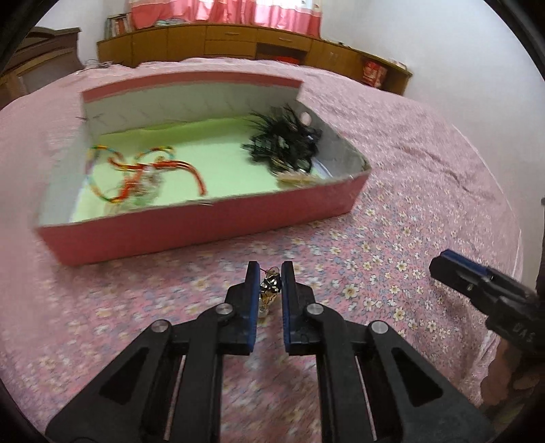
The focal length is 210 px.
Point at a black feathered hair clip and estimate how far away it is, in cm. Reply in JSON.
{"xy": [286, 143], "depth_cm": 21.0}
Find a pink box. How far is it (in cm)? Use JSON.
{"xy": [140, 102], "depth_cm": 17.3}
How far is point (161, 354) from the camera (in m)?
0.050
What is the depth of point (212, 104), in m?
0.212
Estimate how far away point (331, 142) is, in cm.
22.1
